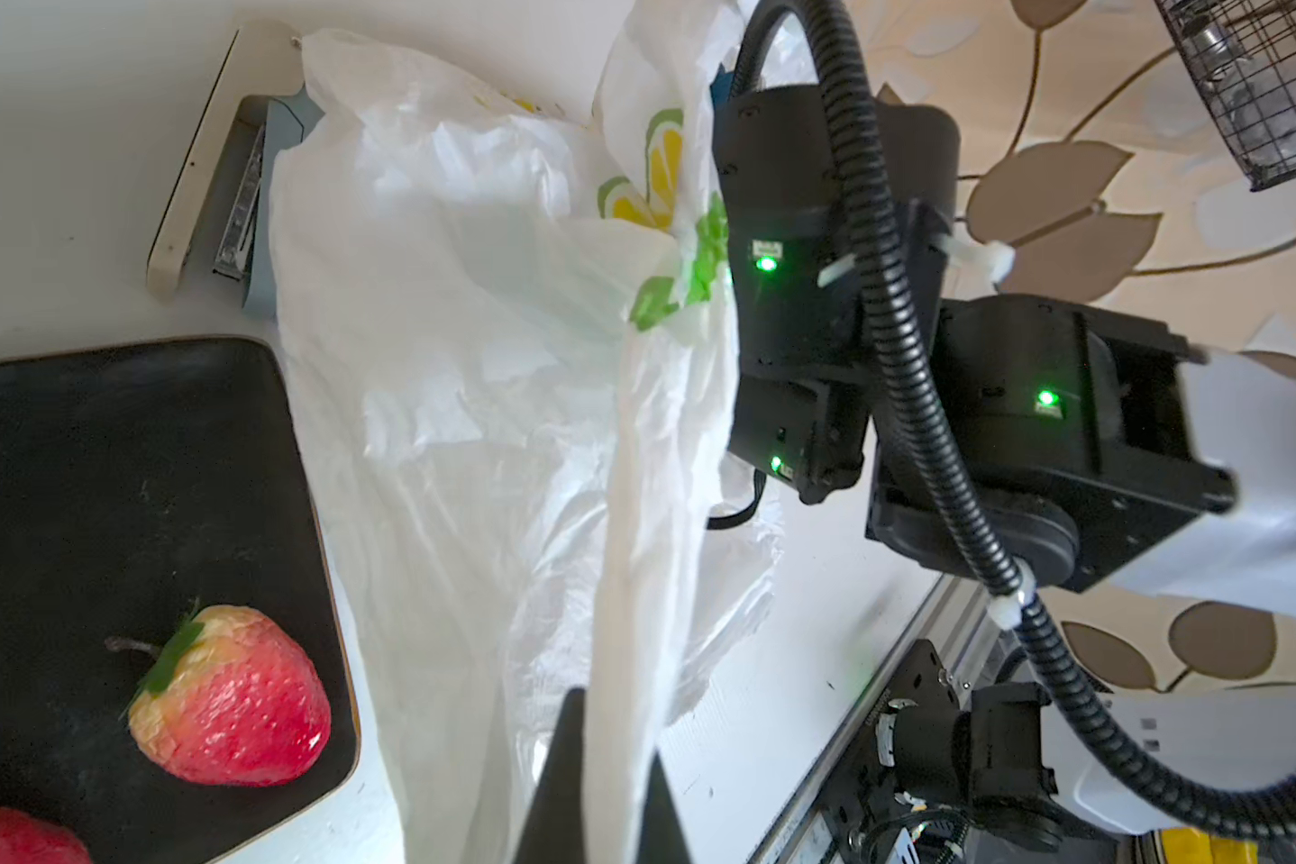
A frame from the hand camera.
<question>The strawberry at x=232, y=712 — how wide is it in reality (metres)?</question>
<answer>About 0.072 m</answer>
<question>What's the distance from my viewpoint to the strawberry at x=232, y=712 (metres)?</question>
<answer>About 0.225 m</answer>
